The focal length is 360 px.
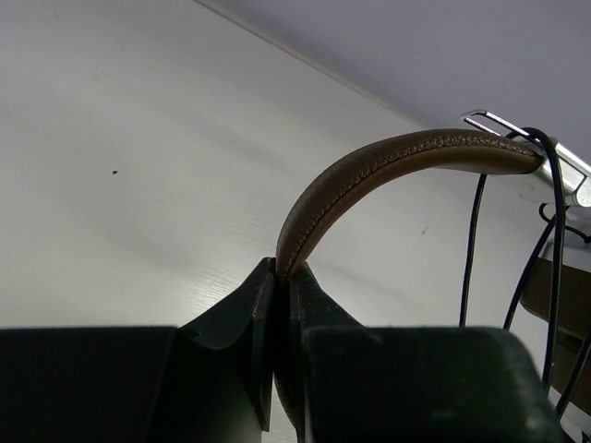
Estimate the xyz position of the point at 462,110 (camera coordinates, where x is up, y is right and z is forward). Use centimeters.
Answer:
(18.5, 26.1, 57.0)

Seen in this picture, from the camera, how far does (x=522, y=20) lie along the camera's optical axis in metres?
0.440

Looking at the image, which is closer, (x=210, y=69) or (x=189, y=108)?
(x=189, y=108)

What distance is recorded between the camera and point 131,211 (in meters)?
0.349

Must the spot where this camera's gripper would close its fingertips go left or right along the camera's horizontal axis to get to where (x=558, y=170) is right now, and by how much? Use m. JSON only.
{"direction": "right", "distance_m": 0.101}

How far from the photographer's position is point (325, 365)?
3.2cm

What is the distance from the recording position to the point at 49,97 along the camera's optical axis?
0.355 meters

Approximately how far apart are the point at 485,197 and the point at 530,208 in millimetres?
118

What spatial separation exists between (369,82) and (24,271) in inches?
19.94

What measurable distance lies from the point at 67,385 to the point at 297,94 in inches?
20.14

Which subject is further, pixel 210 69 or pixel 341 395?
pixel 210 69

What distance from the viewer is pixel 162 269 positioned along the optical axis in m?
0.342

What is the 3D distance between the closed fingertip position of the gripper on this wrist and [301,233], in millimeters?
35

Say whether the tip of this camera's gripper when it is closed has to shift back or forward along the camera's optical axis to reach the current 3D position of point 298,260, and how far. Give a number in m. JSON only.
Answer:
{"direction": "back", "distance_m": 0.030}

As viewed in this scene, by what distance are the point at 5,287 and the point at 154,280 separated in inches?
4.42

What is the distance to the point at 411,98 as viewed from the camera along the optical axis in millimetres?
572

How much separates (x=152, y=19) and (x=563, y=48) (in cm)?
52.1

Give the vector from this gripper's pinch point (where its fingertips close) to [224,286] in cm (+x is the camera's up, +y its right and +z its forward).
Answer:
(-4.4, -6.7, 21.2)

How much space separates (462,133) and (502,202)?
580 mm

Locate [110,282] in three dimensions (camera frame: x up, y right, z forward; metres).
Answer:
(-0.050, -0.167, 0.319)

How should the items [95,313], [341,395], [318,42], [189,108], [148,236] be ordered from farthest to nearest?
1. [318,42]
2. [189,108]
3. [148,236]
4. [95,313]
5. [341,395]

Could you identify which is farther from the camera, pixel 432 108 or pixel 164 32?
pixel 432 108

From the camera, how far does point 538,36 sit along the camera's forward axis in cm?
45.1

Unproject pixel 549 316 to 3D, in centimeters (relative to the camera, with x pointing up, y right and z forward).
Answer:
(-3.8, 10.8, 15.4)

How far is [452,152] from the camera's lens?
0.118 meters

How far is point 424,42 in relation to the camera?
49.0 cm

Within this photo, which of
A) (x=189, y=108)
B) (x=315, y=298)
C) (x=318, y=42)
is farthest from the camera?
(x=318, y=42)
